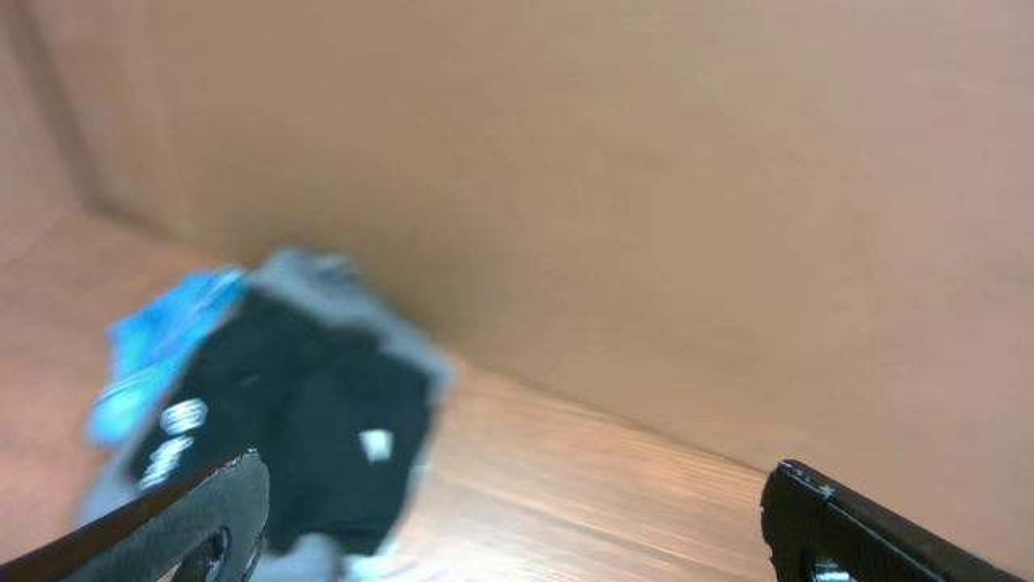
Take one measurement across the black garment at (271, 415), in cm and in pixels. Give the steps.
Physical span: about 21.4 cm
Edge pixels: (187, 371), (406, 486)
Apparent span = sqrt((406 - 187)^2 + (486 - 371)^2) = 247 px
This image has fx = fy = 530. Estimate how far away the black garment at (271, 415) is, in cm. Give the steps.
Depth = focal length * physical span / apparent span = 530 * 21.4 / 247 = 45.9 cm
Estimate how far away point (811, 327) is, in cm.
53.8
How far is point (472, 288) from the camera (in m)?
0.592
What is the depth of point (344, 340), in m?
0.501
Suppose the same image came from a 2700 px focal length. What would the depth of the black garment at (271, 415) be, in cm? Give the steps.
Depth = focal length * physical span / apparent span = 2700 * 21.4 / 247 = 233.9 cm
